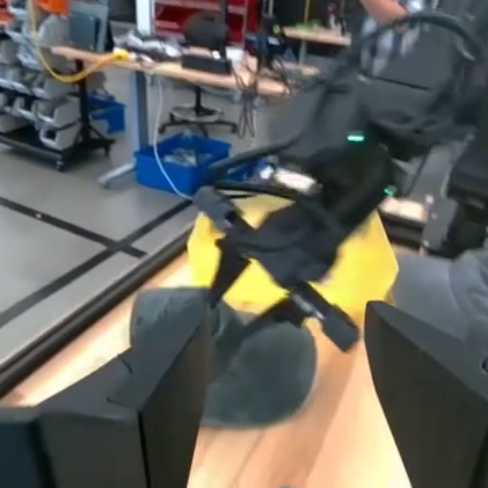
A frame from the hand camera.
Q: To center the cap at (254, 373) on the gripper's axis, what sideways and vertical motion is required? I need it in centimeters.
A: It's 0.8 centimeters to the left and 19.5 centimeters down in the gripper's frame.
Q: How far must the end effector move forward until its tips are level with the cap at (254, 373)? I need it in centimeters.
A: About 25.1 centimeters, forward only.
